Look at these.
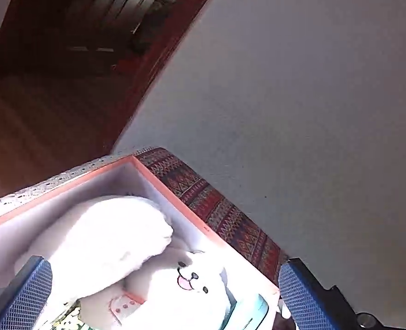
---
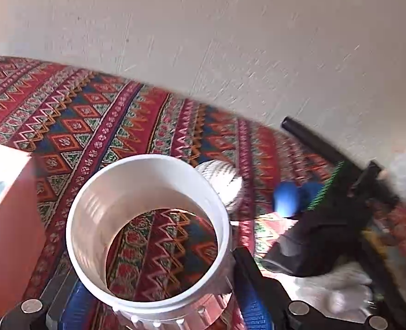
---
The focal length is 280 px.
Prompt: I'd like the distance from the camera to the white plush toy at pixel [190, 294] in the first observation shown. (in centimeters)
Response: 30.7 centimetres or so.

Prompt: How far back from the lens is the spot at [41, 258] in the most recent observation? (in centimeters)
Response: 22.5 centimetres or so.

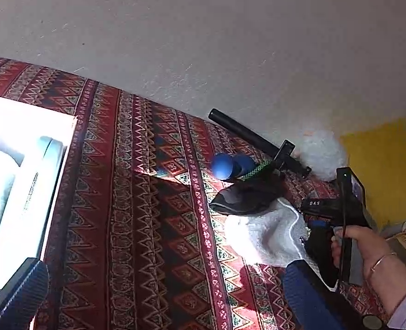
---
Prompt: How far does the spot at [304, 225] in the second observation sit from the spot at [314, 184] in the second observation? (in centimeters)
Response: It's about 10.5 centimetres.

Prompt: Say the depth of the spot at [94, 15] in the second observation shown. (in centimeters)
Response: Around 50.9 centimetres.

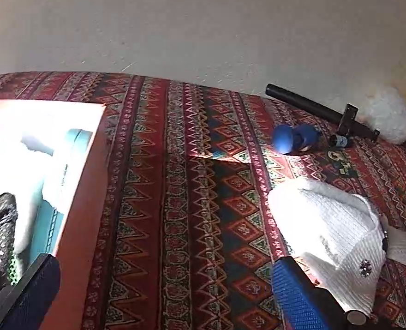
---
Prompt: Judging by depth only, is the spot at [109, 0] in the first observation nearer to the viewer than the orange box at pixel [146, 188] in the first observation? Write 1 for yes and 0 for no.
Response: 0

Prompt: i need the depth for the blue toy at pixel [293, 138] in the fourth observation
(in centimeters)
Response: Estimated at 48.6 centimetres.

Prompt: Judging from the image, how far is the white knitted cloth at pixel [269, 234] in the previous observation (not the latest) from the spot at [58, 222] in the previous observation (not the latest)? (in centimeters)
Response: My estimate is 30.6 centimetres.

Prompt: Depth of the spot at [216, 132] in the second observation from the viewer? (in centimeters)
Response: Somewhere near 47.5 centimetres.

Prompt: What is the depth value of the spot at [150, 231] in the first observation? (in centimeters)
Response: 31.7 centimetres or so.

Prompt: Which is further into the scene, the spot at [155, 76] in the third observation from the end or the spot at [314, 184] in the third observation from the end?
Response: Farther: the spot at [155, 76] in the third observation from the end

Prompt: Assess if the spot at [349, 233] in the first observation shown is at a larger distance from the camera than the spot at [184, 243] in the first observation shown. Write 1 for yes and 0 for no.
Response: 1

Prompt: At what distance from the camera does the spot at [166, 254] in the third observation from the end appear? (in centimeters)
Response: It's about 28.3 centimetres away.

